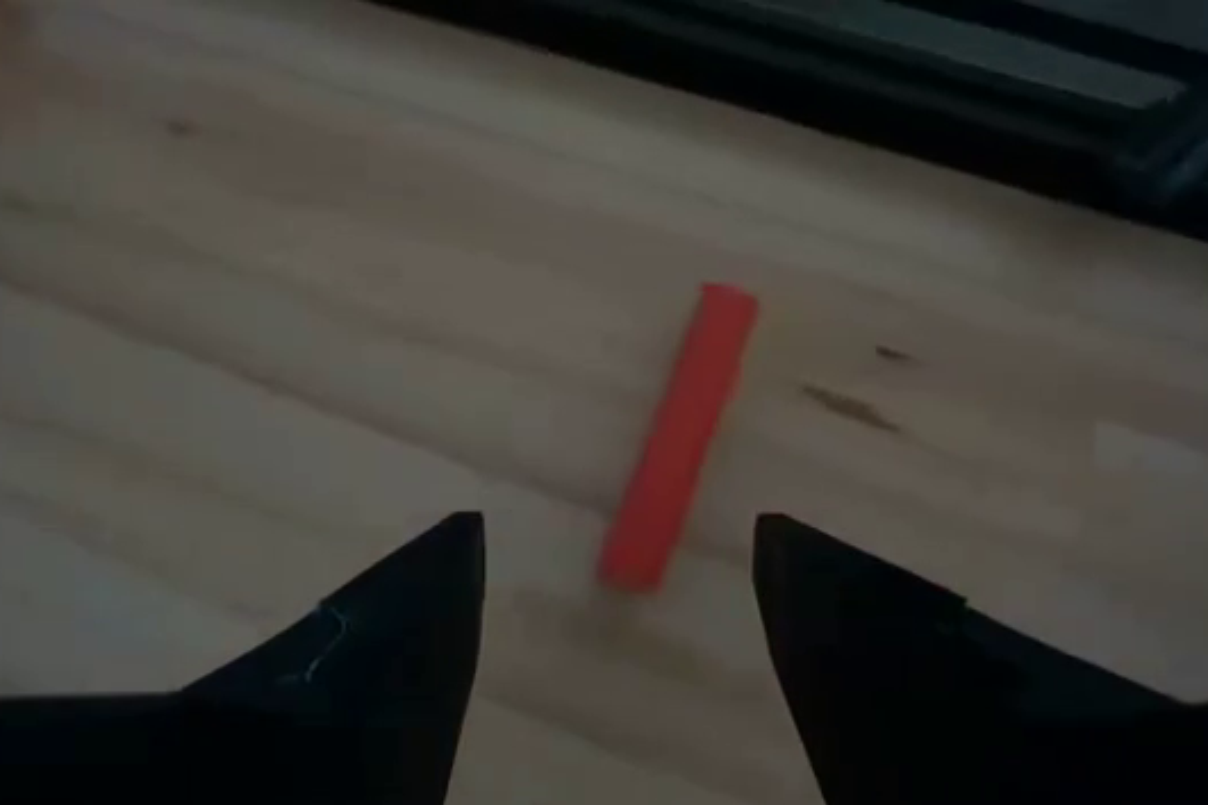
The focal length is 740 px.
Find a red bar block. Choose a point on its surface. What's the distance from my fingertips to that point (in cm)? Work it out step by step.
Where the fingertips would meet: at (626, 537), depth ≈ 10.9 cm
Red bar block: at (679, 465), depth ≈ 17.0 cm
Ahead = object depth − fingertip depth = 17.0 − 10.9 = 6.1 cm
Right of the fingertips ≈ 1.8 cm
Down from the fingertips ≈ -0.6 cm
Straight-line distance = √(ahead² + right² + down²) = √(6.1² + 1.8² + (-0.6)²) = 6.4 cm
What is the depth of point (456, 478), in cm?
19.4
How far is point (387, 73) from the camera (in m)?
0.23
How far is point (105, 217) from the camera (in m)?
0.22
